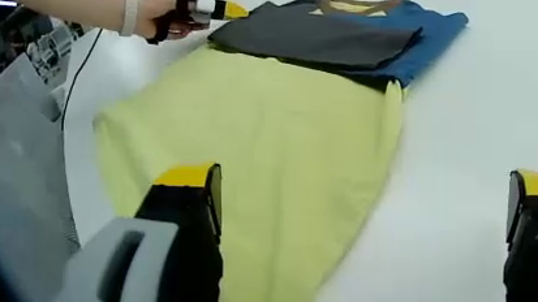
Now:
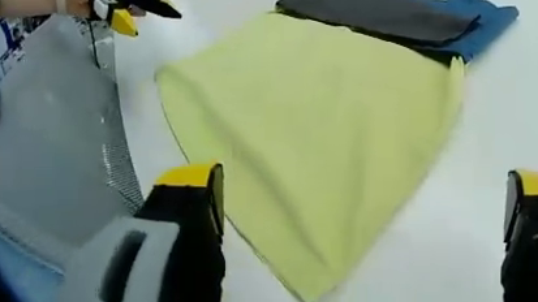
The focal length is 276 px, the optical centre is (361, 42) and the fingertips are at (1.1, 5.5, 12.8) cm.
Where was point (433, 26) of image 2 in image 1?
[367, 47]
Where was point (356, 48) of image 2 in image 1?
[285, 81]
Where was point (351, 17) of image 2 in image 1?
[279, 47]
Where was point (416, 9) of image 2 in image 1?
[350, 30]
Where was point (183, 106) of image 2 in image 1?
[115, 155]
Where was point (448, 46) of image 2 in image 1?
[384, 68]
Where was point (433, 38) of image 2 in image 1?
[366, 61]
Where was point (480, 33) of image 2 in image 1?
[422, 47]
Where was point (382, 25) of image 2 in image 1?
[312, 52]
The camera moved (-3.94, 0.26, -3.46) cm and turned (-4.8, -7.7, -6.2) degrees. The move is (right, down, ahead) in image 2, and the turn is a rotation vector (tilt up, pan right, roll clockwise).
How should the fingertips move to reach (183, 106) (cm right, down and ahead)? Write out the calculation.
Match in image 1: (115, 155)
Lens distortion: too large to triangulate
Depth by eye ≈ 25.7 cm
Right of the camera ≈ -20.1 cm
Down from the camera ≈ 7.1 cm
Offset = (right, down, depth) - fingertips = (-20.1, 7.1, 25.7) - (1.1, 5.5, 12.8) = (-21.2, 1.6, 12.9) cm
If I closed now, would that point be between the fingertips? no
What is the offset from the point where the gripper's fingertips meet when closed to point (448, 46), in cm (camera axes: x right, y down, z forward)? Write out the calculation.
Match in image 1: (384, 68)
Lens distortion: too large to triangulate
Depth by eye ≈ 27.8 cm
Right of the camera ≈ 9.1 cm
Down from the camera ≈ 0.4 cm
Offset = (right, down, depth) - fingertips = (9.1, 0.4, 27.8) - (1.1, 5.5, 12.8) = (8.0, -5.1, 15.0) cm
If I closed now, would that point be between the fingertips? no
